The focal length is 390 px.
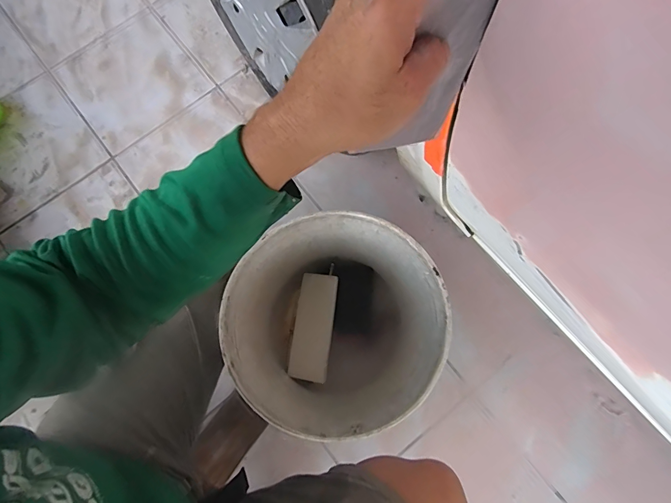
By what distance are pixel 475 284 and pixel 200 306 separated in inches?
22.85

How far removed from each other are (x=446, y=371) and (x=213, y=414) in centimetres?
49.1

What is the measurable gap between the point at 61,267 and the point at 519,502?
893mm

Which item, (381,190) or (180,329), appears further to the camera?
(381,190)

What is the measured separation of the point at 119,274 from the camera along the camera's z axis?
27.6cm

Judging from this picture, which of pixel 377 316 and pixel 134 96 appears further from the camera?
pixel 134 96

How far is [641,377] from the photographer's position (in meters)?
0.447

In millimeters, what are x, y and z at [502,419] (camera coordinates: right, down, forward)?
(348, 350, 811)

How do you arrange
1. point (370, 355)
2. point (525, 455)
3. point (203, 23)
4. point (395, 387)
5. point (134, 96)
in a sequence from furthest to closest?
point (203, 23) → point (134, 96) → point (525, 455) → point (370, 355) → point (395, 387)

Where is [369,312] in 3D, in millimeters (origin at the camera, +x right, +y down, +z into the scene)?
(66, 119, 756)

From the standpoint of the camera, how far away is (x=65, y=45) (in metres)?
1.020

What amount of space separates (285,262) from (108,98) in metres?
0.642

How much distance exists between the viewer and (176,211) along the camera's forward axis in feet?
0.864

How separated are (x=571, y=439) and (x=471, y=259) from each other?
1.383 feet

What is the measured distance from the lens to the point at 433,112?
30.6cm

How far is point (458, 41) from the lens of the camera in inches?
10.80

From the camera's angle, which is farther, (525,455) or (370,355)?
(525,455)

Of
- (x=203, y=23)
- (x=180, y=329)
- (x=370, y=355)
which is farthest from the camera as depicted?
(x=203, y=23)

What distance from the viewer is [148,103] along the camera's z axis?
37.10 inches

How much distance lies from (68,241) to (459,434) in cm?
79.0

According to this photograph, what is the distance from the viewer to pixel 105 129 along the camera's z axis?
935 mm

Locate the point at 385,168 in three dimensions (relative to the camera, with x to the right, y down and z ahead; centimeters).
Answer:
(11.8, -19.3, 90.9)

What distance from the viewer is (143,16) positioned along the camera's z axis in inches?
41.00
